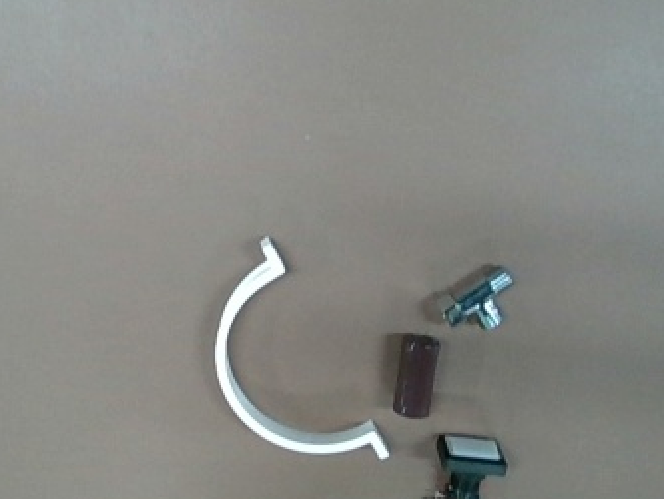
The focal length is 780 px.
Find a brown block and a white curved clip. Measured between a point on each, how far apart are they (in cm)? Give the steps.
Brown block: pixel (411, 376), depth ~ 59.9 cm
White curved clip: pixel (250, 414), depth ~ 61.7 cm
Offset across the image ~ 12.9 cm
Depth offset = 61.7 - 59.9 = 1.8 cm
Total distance = sqrt(offset across the image**2 + depth offset**2) = sqrt(12.9**2 + 1.8**2) = 13.0 cm
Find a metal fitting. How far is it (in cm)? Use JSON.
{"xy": [475, 300], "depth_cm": 59.1}
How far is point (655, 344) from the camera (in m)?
0.609
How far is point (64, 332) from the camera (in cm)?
62.9
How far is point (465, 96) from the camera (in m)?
0.577
